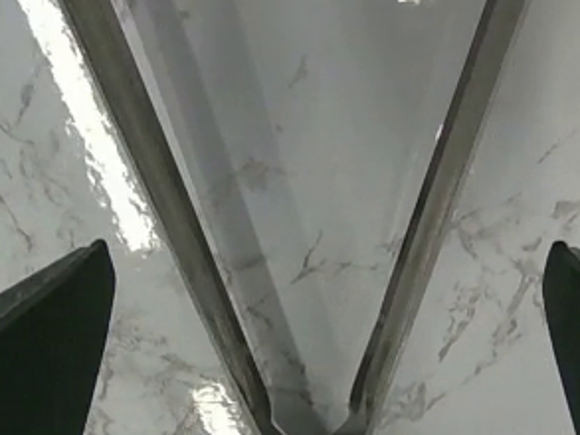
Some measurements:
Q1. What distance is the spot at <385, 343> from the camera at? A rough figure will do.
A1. 8 inches

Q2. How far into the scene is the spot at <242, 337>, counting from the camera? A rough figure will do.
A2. 8 inches

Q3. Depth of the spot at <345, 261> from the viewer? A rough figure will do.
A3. 8 inches

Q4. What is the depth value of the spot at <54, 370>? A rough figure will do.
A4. 5 inches

